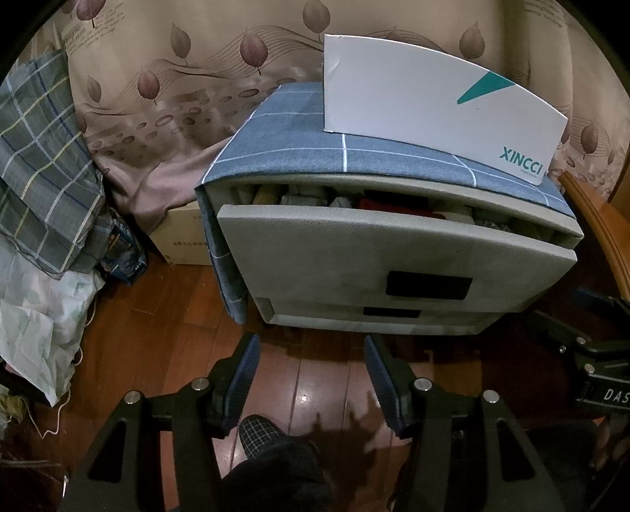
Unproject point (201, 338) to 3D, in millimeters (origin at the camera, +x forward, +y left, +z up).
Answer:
(566, 284, -173)

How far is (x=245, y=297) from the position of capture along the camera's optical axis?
1.335 feet

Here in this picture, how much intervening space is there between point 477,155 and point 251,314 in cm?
57.9

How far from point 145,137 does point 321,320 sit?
0.640 metres

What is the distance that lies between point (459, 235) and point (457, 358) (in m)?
0.485

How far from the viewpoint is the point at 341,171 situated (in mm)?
184

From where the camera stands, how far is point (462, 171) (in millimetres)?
185

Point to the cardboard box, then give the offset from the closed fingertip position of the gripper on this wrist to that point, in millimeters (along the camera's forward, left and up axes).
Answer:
(182, 236), offset (449, 346, 127)

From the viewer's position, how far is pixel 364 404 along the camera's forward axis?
18.60 inches

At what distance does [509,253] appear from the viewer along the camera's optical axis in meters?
0.186

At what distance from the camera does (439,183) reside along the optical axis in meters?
0.183

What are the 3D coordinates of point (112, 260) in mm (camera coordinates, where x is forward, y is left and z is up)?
(574, 626, 36)

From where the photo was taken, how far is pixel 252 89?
41.1 cm

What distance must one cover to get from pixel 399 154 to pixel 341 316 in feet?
1.023

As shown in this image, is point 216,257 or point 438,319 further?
point 438,319

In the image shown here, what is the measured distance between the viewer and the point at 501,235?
181 millimetres

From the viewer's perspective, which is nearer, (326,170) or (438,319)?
(326,170)

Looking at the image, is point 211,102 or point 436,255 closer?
point 436,255
